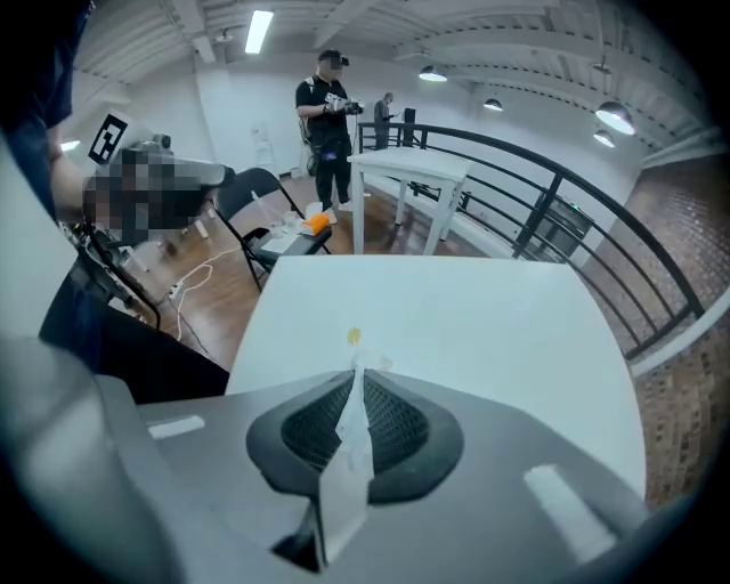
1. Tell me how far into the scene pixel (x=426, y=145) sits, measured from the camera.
The distance between the lens and pixel (x=426, y=145) is 1467 mm.
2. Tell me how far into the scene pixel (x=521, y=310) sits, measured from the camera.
The distance between the lens and pixel (x=521, y=310) is 176 mm.
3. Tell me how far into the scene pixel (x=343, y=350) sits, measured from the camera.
The distance between the lens and pixel (x=343, y=350) is 156 mm.
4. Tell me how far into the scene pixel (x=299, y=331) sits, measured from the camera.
The distance between the lens and pixel (x=299, y=331) is 168 mm.
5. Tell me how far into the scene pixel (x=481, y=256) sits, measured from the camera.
The distance between the lens and pixel (x=481, y=256) is 1349 mm.
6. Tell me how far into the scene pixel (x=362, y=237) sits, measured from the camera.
The distance between the lens and pixel (x=362, y=237) is 1141 mm.
